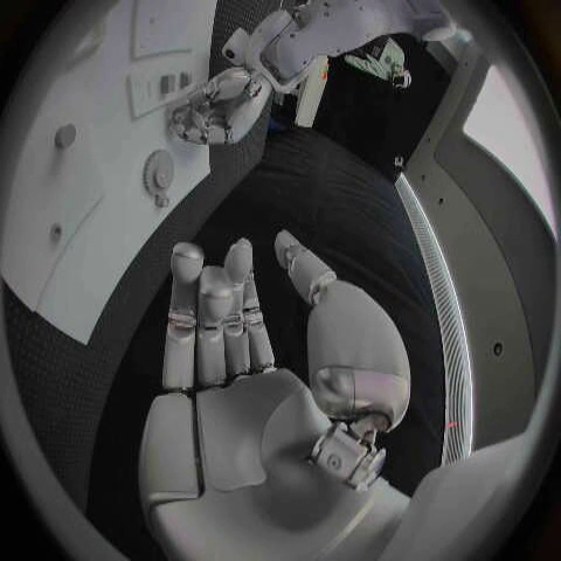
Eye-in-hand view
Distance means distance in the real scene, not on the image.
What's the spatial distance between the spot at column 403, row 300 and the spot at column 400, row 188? It comes to 6.9 ft.
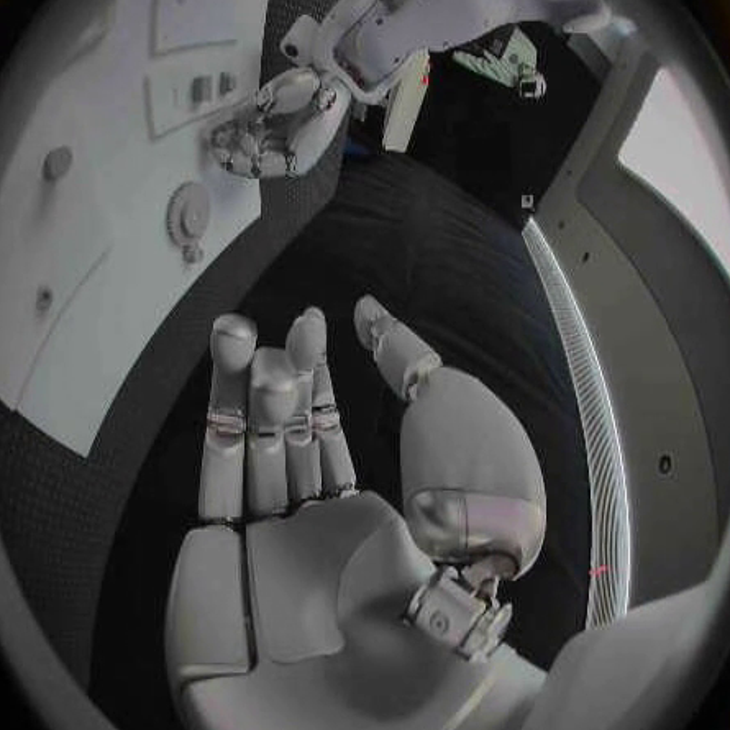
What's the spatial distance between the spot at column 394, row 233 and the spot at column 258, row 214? It comes to 3.7 ft.
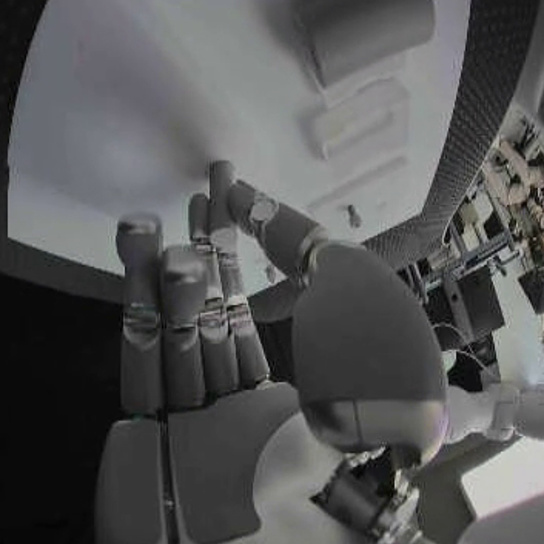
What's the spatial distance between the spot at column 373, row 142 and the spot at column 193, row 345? It comes to 0.6 ft.
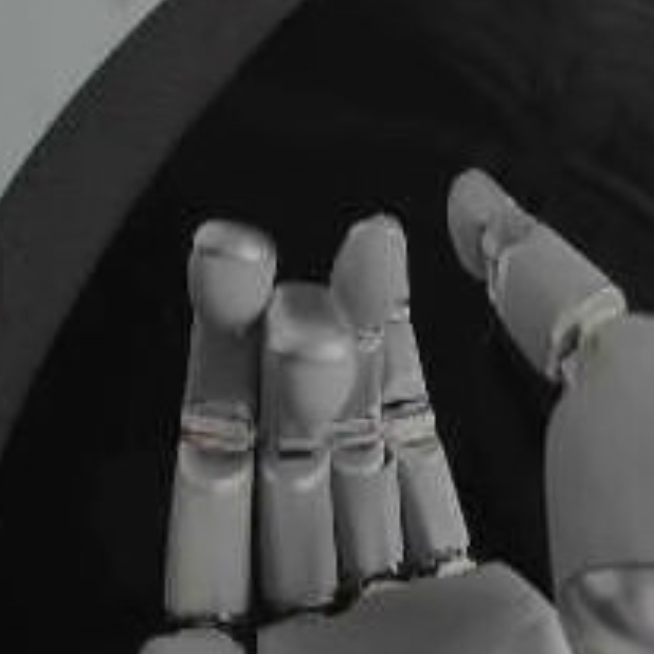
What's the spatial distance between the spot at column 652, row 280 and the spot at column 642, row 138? It comes to 1.3 ft.
